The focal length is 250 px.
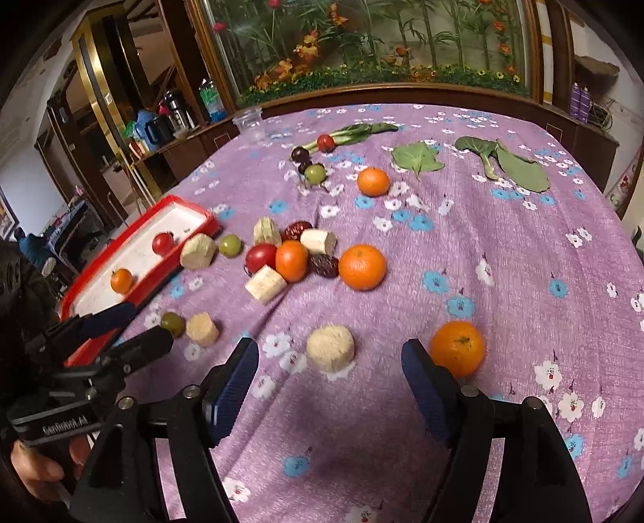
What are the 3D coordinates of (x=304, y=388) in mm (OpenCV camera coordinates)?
(-16, 74, 153)

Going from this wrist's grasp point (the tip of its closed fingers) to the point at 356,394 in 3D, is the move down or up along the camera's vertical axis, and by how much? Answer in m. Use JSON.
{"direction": "down", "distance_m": 0.038}

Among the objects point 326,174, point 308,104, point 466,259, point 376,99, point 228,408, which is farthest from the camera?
point 308,104

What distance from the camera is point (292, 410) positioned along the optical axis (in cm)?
14.3

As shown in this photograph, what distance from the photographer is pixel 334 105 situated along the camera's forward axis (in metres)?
1.09

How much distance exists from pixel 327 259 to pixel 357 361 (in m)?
0.09

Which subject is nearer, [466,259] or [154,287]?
[466,259]

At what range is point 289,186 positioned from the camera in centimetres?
32.4

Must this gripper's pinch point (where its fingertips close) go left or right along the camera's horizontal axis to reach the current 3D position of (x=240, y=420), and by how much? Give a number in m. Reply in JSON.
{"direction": "left", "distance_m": 0.061}

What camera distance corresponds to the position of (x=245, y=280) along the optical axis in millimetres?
229

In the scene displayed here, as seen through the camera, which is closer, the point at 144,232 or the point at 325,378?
the point at 325,378

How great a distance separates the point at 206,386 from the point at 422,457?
0.12m

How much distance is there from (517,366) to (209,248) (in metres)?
0.30

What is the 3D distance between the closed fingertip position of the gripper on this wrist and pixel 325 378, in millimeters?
40

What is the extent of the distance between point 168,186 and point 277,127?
1.84 meters

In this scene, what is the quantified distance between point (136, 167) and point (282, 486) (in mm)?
2334

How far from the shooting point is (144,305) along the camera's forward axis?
23.5cm

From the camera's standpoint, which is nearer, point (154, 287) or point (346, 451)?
point (346, 451)

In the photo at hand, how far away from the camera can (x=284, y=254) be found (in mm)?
197

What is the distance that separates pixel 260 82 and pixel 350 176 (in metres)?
1.35

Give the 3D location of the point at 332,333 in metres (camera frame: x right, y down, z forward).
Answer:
(0.003, 0.036, 0.155)

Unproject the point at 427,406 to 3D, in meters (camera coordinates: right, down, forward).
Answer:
(0.035, 0.046, 0.075)

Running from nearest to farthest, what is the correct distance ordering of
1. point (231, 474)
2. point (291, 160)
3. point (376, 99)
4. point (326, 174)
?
point (231, 474), point (326, 174), point (291, 160), point (376, 99)

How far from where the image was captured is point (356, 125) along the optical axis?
0.41 meters

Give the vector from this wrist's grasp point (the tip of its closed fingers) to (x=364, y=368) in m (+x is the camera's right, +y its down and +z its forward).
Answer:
(0.022, 0.024, 0.025)

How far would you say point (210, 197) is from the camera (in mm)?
379

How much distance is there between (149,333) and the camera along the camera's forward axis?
0.376 ft
